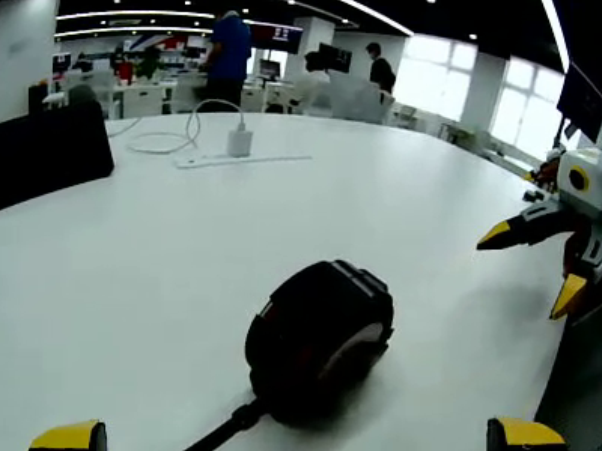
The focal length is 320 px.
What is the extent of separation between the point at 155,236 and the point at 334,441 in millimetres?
261

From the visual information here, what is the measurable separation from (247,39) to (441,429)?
9.977 ft

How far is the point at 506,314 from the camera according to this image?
289 mm

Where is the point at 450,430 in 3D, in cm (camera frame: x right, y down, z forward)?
(9.9, 13.2, 16.2)

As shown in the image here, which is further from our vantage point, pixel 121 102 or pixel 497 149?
pixel 497 149

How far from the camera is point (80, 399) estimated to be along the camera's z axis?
0.458 feet

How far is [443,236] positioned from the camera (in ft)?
1.439

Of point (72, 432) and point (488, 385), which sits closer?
point (72, 432)

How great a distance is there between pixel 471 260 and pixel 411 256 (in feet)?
0.335

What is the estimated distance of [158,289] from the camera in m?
0.244

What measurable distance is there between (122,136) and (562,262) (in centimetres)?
101.9

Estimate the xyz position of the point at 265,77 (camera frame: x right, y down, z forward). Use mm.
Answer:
(-456, -1896, 3763)

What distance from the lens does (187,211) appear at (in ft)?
1.224

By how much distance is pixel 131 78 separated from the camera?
3161 mm

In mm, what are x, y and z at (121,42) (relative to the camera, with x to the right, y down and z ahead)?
(-3555, -3778, 4910)

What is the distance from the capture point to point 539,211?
0.293m

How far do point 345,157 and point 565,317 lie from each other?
580 millimetres

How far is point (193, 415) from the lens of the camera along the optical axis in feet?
0.501

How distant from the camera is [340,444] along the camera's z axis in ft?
0.493

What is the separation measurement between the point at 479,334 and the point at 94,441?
301 mm

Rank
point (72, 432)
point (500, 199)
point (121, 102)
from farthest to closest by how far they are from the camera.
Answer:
point (121, 102) > point (500, 199) > point (72, 432)

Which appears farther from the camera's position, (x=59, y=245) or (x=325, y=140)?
(x=325, y=140)

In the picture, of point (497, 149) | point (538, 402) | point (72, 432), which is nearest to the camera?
point (72, 432)
